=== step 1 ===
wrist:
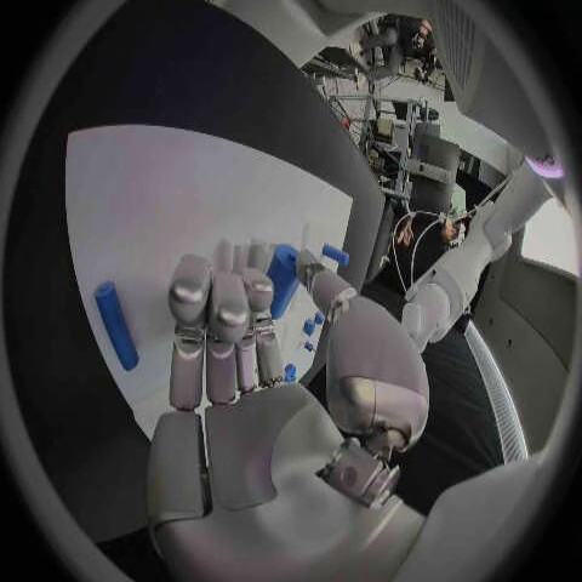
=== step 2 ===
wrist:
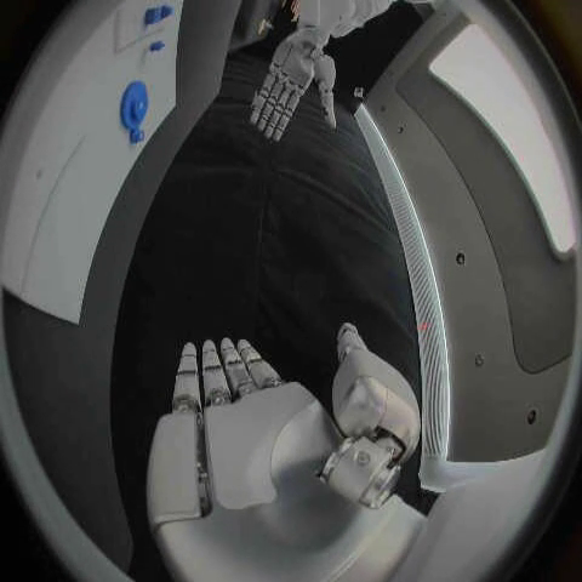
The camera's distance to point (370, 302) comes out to 0.867 meters.
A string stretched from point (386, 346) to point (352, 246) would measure 0.523 meters.
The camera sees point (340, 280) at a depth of 0.824 meters.
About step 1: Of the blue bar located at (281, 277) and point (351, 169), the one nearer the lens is the blue bar located at (281, 277).
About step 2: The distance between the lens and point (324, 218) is 0.922 meters.
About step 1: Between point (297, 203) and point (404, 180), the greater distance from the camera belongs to point (404, 180).
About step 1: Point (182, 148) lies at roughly 0.078 meters from the camera.
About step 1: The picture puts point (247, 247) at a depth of 0.151 meters.
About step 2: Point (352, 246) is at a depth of 0.945 meters.
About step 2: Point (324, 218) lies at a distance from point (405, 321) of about 0.805 meters.
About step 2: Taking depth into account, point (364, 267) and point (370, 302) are 0.182 meters apart.
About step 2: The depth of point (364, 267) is 0.932 meters.
